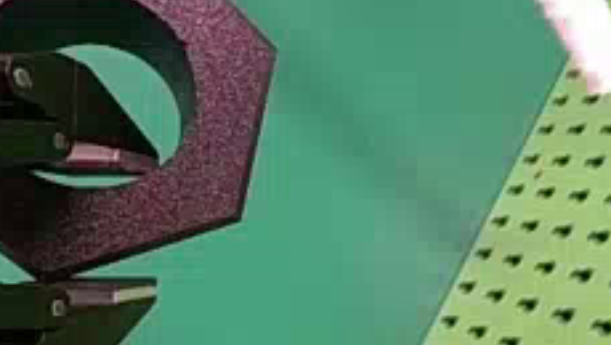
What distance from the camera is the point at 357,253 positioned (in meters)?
0.672

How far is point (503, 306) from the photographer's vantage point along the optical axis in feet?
2.129

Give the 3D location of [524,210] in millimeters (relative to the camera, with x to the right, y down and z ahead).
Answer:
(284, 49, 713)

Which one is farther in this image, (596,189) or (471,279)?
(471,279)

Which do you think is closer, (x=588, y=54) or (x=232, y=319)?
(x=588, y=54)

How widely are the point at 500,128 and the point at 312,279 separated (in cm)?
33.5

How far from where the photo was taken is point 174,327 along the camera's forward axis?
1.976 feet

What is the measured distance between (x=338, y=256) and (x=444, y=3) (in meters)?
0.335

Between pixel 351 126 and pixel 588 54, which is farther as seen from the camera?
pixel 351 126

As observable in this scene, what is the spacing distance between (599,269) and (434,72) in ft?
0.999

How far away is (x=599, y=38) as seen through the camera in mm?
393

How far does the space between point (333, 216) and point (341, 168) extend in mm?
56

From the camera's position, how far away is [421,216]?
0.710 metres

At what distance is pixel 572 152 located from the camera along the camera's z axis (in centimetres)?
70.6

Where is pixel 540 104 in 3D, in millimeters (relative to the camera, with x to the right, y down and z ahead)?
(337, -98, 795)

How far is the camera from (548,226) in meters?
0.667

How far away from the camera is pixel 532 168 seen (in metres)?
0.747
